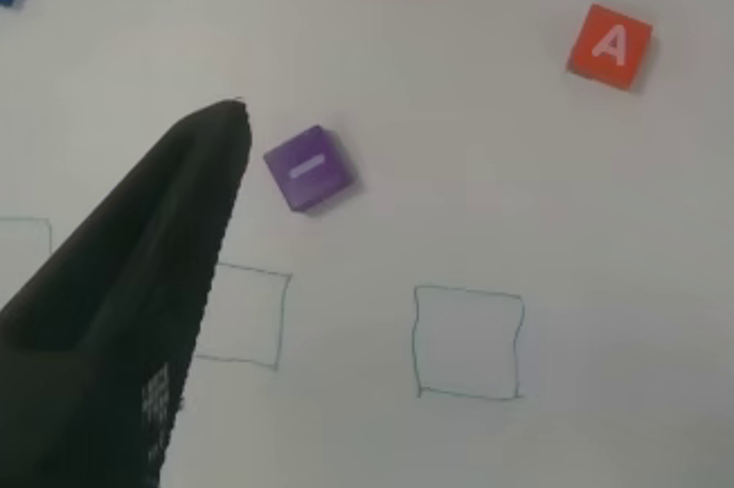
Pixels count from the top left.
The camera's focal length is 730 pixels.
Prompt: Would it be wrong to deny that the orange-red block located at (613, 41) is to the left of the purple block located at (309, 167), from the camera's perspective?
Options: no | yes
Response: no

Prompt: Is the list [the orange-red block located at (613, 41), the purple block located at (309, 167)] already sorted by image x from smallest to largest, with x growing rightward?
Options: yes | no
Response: no

